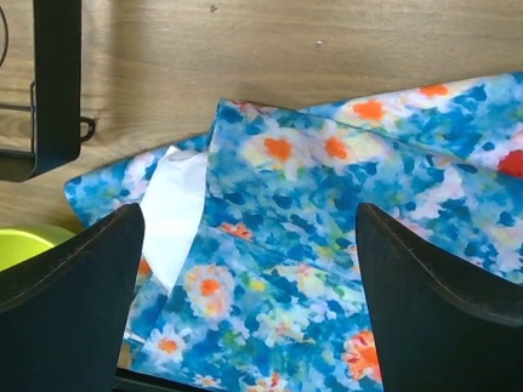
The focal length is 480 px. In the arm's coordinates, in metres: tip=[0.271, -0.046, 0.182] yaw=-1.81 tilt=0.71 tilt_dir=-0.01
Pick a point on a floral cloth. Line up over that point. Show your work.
Floral cloth: at (421, 186)
Spot straight below the gripper: (301, 139)
Gap right in the picture ≈ 0.073 m
Gap up in the picture ≈ -0.029 m
Picture right, in the arm's axes = (cos(yaw), sin(yaw)) = (cos(-1.81), sin(-1.81)) = (-0.237, -0.972)
Picture up, in the arm's axes = (-sin(yaw), cos(yaw)) = (0.972, -0.237)
Move = gap right × picture right + gap up × picture up = 0.073 × (-0.237, -0.972) + (-0.029) × (0.972, -0.237) = (-0.045, -0.064) m
Target = tip + move = (0.271, -0.046) + (-0.045, -0.064) = (0.226, -0.110) m
Length of the move = √((-0.045)² + (-0.064)²) = 0.078 m
Already lined up (within 0.02 m)? 0.078 ≥ 0.02, so no
